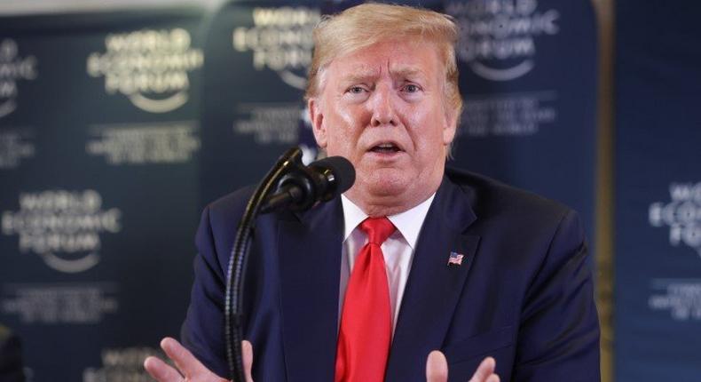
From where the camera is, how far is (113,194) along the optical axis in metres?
8.98

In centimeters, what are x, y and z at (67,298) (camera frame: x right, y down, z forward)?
(-135, 52, 905)

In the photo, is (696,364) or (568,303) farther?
(696,364)

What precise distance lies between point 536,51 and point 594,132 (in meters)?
0.46

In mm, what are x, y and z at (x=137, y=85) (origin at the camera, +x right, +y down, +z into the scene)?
(-1006, -498, 8937)

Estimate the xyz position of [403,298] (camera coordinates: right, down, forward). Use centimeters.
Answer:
(12, 24, 428)

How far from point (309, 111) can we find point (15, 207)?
455cm

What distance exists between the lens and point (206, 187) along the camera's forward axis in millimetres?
8070

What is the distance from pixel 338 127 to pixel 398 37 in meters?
0.26

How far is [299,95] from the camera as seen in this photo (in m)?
8.13

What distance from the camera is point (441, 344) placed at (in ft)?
13.6

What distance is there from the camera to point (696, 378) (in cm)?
733

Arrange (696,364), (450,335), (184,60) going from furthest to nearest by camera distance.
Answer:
(184,60)
(696,364)
(450,335)

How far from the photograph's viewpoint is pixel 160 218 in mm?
8820

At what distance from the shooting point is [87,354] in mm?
9000

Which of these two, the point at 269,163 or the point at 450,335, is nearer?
the point at 450,335

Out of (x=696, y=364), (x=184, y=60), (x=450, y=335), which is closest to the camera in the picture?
(x=450, y=335)

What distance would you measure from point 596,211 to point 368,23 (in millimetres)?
3421

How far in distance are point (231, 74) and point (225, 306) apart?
540 cm

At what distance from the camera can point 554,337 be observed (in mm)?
4160

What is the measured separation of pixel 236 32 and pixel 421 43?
3.86m

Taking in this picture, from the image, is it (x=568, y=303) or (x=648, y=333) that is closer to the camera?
(x=568, y=303)

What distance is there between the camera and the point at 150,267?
880cm
